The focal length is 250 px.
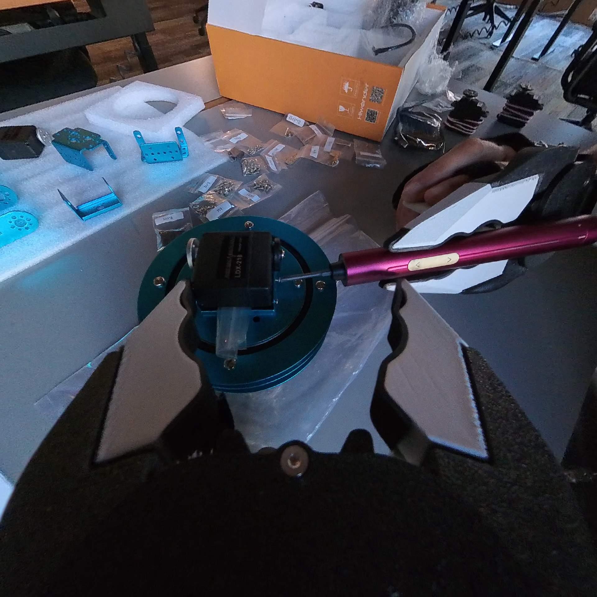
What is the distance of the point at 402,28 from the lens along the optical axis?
411 millimetres

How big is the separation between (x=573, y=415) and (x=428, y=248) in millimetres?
195

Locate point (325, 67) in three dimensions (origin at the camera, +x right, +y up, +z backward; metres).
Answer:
(0.036, 0.305, -0.331)

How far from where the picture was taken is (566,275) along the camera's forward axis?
0.882ft

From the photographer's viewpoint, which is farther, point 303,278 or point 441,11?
point 441,11

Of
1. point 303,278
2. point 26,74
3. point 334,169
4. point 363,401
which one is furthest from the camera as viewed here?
point 26,74

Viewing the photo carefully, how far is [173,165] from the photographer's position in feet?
1.058

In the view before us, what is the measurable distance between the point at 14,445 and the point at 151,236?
0.645 feet

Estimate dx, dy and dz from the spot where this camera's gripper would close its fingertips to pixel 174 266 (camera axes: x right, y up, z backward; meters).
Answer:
(-0.079, 0.006, -0.008)

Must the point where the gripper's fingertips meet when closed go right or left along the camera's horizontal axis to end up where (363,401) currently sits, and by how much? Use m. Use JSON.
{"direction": "right", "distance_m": 0.051}

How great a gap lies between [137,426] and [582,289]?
392 mm

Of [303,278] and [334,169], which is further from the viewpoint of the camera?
[334,169]

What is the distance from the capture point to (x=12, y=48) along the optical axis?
2.361ft

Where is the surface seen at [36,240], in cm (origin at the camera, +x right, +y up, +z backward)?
(-26.5, 5.8, -25.3)

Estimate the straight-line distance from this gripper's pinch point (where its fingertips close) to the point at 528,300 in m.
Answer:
0.251

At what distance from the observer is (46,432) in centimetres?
17.6

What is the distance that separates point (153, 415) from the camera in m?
0.064

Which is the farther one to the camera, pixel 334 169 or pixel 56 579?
pixel 334 169

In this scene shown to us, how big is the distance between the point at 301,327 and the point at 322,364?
0.261 feet

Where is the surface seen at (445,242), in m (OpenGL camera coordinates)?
(0.085, 0.033, -0.146)

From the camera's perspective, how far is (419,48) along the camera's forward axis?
350 mm

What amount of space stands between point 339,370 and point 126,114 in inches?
18.67

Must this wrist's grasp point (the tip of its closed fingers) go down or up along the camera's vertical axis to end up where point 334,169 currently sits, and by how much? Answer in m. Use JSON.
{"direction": "up", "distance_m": 0.159}

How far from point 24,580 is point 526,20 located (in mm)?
2887

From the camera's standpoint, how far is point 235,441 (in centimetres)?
5.8

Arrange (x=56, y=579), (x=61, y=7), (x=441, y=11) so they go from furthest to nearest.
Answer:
(x=61, y=7) > (x=441, y=11) > (x=56, y=579)

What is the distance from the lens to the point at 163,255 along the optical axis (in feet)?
0.538
